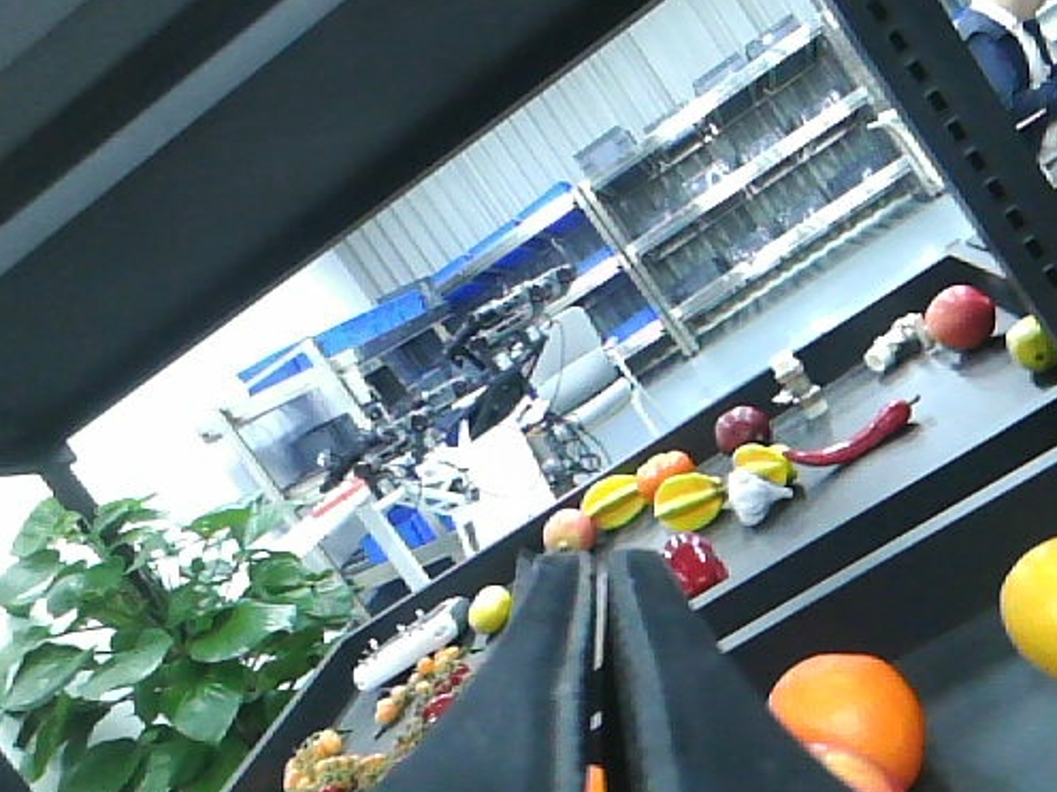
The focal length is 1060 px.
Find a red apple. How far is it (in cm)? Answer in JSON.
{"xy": [960, 318], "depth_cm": 128.1}
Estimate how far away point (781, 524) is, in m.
1.166
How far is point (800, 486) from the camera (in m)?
1.244
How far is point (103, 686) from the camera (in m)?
2.209
